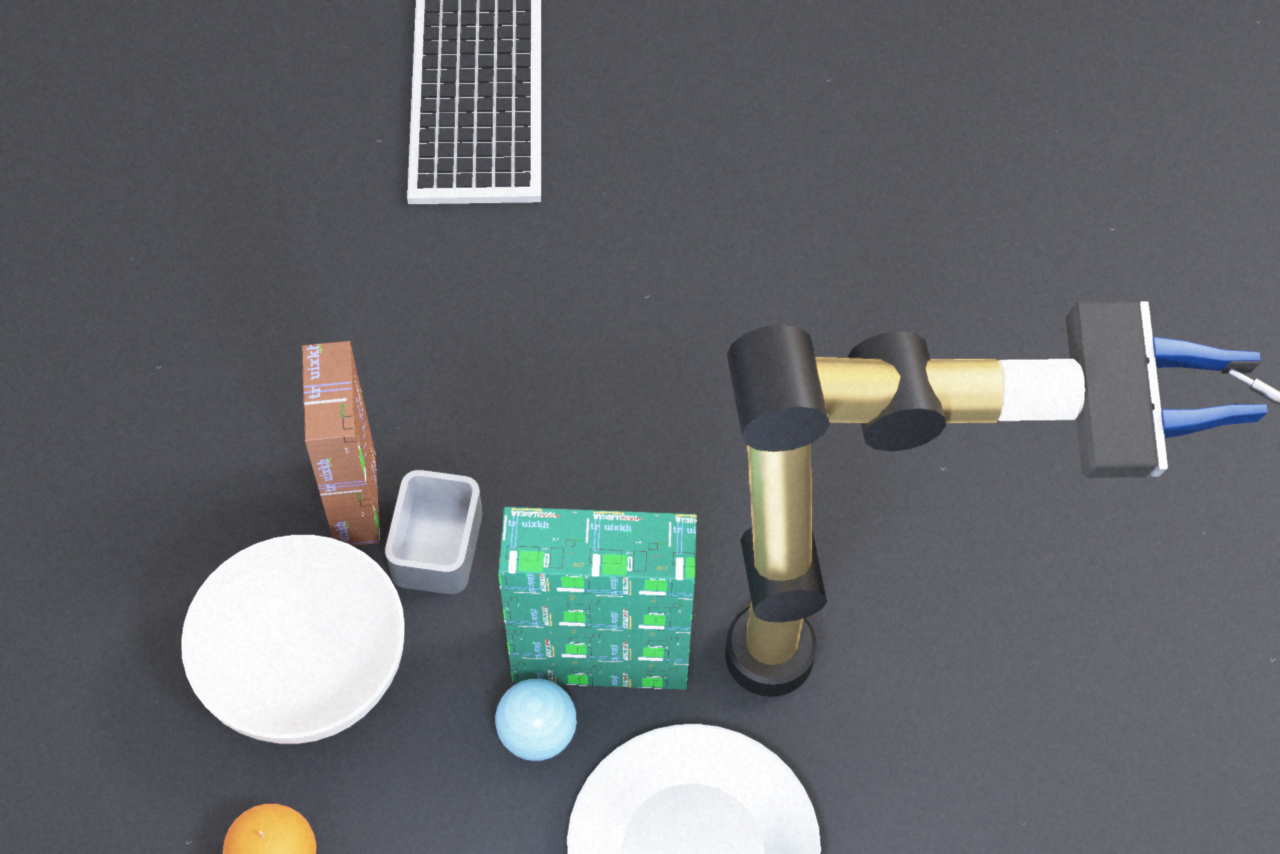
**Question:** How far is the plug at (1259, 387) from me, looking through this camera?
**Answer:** The plug at (1259, 387) sits 135 centimetres from the camera.

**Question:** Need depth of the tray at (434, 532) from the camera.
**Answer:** In camera coordinates, the tray at (434, 532) has a depth of 171 centimetres.

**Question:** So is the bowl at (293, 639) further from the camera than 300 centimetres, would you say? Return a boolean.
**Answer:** False

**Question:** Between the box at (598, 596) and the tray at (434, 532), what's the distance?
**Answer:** The tray at (434, 532) lies at a distance from the box at (598, 596) of about 27 centimetres.

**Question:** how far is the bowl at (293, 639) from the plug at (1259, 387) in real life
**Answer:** Going straight from the plug at (1259, 387) to the bowl at (293, 639) covers 82 centimetres.

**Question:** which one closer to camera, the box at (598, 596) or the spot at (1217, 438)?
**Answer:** Of the two, the box at (598, 596) and the spot at (1217, 438), the one nearest the camera is the box at (598, 596).

